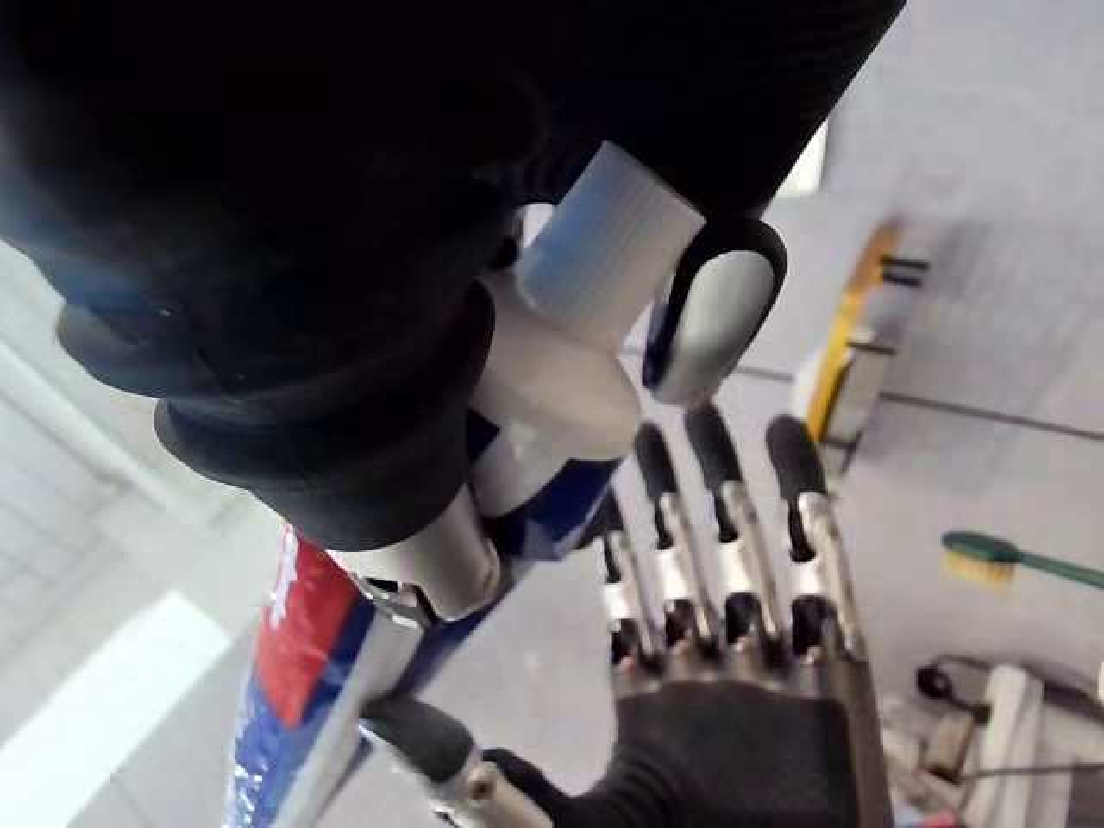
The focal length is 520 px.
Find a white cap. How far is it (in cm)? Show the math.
Position in the image: (618, 232)
Opposite edges: (553, 322), (659, 180)
Span in the image = √((659 - 553)² + (322 - 180)²) = 177 px
Physical span ≈ 2.6 cm
Distance from the camera = focal length · physical span / span in the image = 520 · 2.6 / 177 = 7.6 cm
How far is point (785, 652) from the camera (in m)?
0.176
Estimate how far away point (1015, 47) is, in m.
0.330
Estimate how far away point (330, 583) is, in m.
0.114
